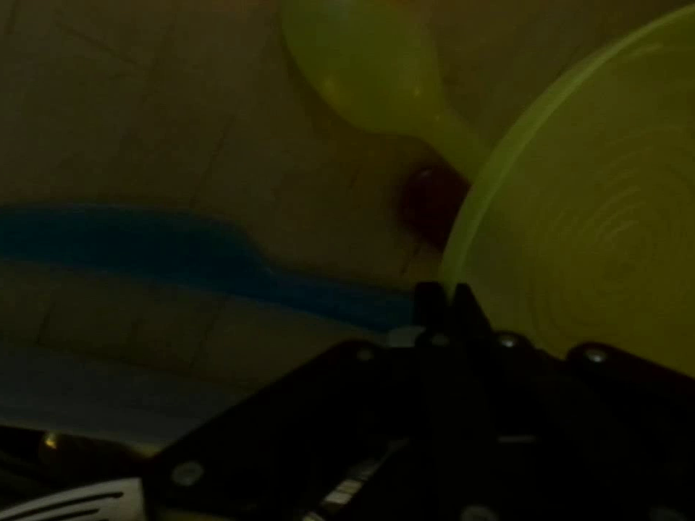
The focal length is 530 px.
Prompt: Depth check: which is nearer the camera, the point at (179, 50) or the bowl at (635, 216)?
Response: The point at (179, 50)

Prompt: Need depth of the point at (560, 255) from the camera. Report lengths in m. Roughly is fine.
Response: Approx. 0.19 metres

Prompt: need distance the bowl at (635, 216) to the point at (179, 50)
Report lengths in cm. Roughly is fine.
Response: Approx. 17 centimetres

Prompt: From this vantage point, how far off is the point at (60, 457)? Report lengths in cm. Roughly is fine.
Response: Approx. 15 centimetres

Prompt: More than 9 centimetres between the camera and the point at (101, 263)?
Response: Yes

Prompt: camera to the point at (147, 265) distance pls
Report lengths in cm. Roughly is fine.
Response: Approx. 16 centimetres

